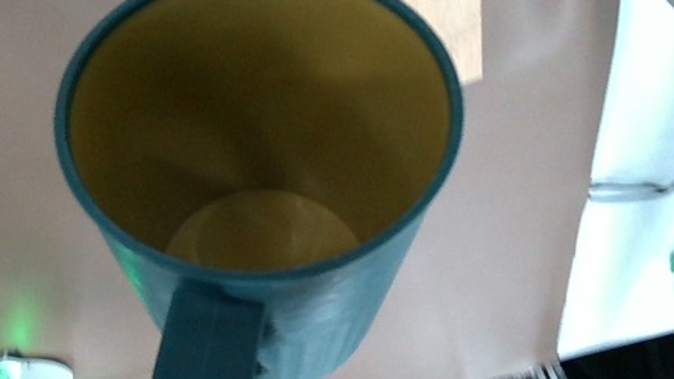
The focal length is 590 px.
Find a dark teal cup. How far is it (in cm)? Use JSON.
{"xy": [258, 115], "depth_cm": 17.3}
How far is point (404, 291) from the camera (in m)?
1.053
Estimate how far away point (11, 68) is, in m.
0.588
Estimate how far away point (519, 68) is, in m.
0.676
